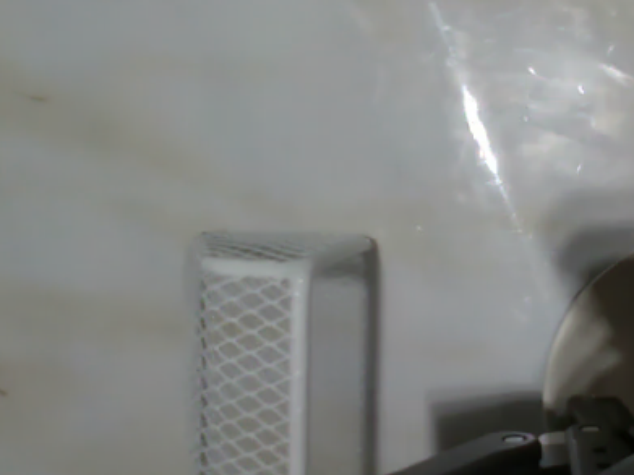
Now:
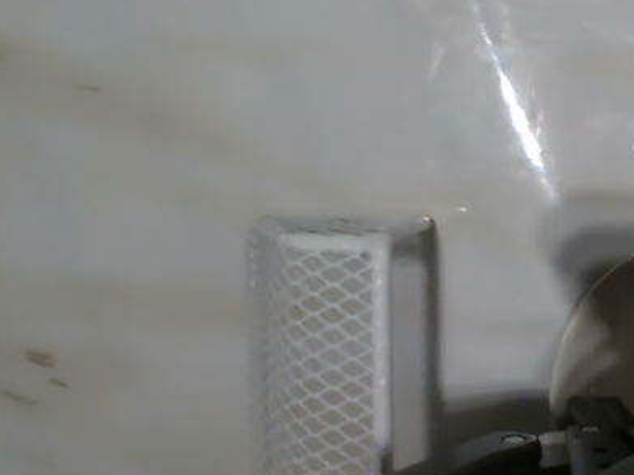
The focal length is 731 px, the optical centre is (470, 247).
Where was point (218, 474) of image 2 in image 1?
out of view
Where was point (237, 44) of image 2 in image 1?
[183, 57]
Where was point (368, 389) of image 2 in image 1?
[284, 417]
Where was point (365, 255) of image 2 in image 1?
[285, 282]
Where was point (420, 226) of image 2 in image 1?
[358, 247]
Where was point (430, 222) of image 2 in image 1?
[371, 243]
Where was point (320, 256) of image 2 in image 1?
[240, 282]
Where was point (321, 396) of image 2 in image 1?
[237, 422]
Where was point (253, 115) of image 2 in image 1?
[197, 129]
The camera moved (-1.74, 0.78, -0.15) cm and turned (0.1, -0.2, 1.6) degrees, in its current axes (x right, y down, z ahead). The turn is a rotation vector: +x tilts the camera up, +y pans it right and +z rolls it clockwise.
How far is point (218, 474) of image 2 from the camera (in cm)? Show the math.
In image 1: out of view, so can't triangulate
Depth by eye ~ 25.0 cm
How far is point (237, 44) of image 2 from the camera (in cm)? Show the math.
In image 1: (183, 57)
Lens distortion: small
Without the rotation = (183, 57) rotated by (-0.1, 0.2, -1.6) degrees = (181, 67)
Disparity in x = 181 - 237 = -56 px
Pixels from centre = 181 - 470 = -289 px
Depth = (focal length * move right - pixels from centre * move ahead) / disparity = (731 * (-1.74) - (-289) * (-0.15)) / (-56) = (-1271.94 - 43.35) / (-56) = -1315.29 / (-56) = 23.5 cm
